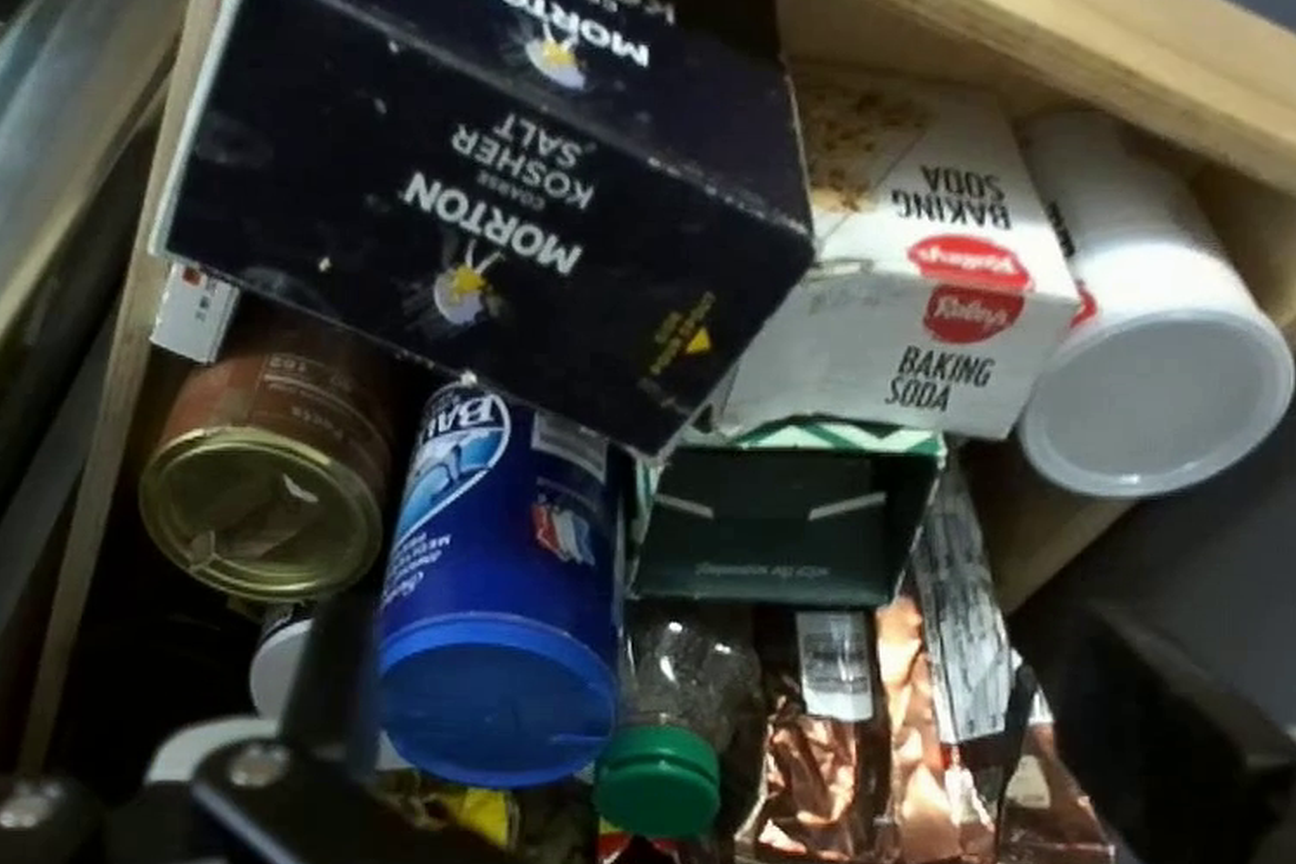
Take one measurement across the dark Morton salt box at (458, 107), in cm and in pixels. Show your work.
Actual span ≈ 13.0 cm
Endpoints: (225, 10), (814, 256)
Span in pixels = √((814 − 225)² + (256 − 10)²) = 638 px
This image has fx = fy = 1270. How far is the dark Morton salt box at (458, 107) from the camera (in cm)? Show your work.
Depth = focal length × actual span / span in pixels = 1270 × 13.0 / 638 = 25.9 cm
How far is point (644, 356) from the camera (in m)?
0.29
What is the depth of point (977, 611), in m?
0.43
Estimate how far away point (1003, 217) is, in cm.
35.8
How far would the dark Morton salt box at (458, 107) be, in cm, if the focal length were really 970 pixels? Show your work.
Depth = focal length × actual span / span in pixels = 970 × 13.0 / 638 = 19.8 cm
